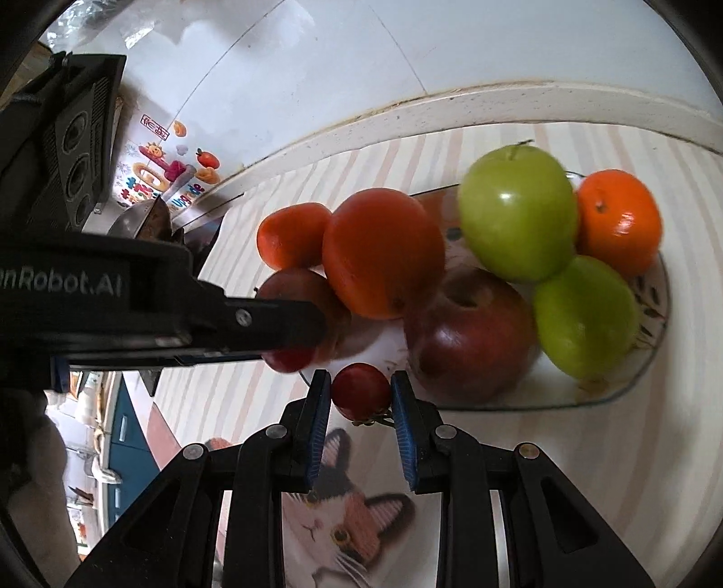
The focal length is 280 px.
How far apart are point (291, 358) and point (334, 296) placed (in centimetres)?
4.7

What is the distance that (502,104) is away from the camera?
20.5cm

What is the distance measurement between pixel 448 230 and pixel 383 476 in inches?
7.17

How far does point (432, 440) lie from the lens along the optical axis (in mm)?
73

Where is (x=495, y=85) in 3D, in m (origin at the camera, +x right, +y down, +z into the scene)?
(0.140, -0.228, 0.194)

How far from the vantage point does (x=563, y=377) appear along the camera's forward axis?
0.116 metres

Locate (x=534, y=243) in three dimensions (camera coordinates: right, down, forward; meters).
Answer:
(0.065, -0.024, 0.088)

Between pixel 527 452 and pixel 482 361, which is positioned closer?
pixel 527 452

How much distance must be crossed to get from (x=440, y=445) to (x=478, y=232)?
3.12 inches

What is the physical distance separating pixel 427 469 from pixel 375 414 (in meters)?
0.051

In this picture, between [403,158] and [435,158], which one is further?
[403,158]

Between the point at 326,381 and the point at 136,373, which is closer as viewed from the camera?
the point at 326,381

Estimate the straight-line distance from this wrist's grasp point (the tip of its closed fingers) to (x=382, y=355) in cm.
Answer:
6.2

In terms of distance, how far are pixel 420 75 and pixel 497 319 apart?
0.914 ft

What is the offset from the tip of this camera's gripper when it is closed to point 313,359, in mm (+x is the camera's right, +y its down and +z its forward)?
(-30, -4, 40)

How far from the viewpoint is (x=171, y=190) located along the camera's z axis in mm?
608

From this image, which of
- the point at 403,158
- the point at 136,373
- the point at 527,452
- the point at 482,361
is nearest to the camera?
the point at 527,452

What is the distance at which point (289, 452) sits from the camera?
7.0 centimetres

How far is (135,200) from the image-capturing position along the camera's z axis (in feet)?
2.369

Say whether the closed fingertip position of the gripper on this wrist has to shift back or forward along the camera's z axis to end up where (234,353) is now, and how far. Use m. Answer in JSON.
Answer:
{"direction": "back", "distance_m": 0.045}

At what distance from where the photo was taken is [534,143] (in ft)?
0.641

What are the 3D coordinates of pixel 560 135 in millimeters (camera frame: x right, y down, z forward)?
(196, -168, 181)

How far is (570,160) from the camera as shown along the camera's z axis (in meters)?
0.168

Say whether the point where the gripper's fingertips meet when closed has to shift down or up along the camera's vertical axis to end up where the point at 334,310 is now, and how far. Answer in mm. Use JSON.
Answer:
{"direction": "up", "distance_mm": 34}

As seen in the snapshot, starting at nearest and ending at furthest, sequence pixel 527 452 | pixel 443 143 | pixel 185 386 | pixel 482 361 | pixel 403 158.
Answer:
pixel 527 452 < pixel 482 361 < pixel 443 143 < pixel 403 158 < pixel 185 386

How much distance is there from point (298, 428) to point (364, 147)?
364 millimetres

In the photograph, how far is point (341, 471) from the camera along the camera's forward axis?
176 mm
